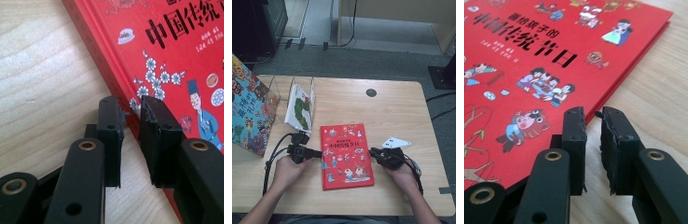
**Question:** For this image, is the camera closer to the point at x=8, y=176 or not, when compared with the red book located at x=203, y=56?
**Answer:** yep

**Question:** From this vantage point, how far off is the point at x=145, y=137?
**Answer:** Approximately 8.9 cm.

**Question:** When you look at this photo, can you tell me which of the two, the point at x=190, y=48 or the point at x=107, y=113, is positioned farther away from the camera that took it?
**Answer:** Probably the point at x=190, y=48.

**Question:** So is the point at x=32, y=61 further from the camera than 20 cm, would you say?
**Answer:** nope

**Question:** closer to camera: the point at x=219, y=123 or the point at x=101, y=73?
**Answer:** The point at x=101, y=73.

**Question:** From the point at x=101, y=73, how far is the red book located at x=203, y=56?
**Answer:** Approximately 7.4 cm.

